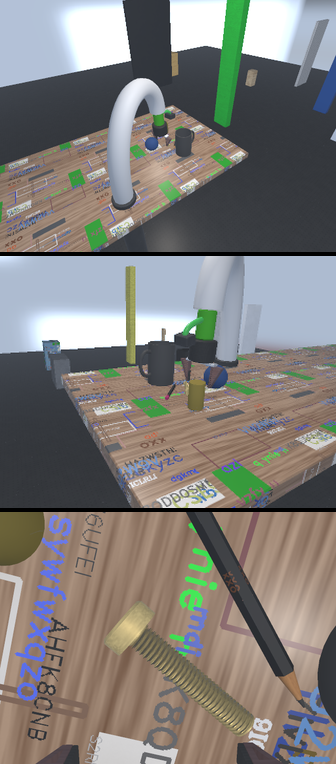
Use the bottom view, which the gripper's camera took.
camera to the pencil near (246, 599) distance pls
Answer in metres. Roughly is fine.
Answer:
0.12 m
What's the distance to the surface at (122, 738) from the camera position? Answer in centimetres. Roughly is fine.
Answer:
14 cm
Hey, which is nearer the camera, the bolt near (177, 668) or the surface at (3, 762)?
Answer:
the bolt near (177, 668)
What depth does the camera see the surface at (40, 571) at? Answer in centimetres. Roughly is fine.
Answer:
12 cm
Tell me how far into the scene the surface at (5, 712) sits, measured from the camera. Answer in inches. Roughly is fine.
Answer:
5 in
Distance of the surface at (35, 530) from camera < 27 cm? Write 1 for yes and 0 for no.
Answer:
1
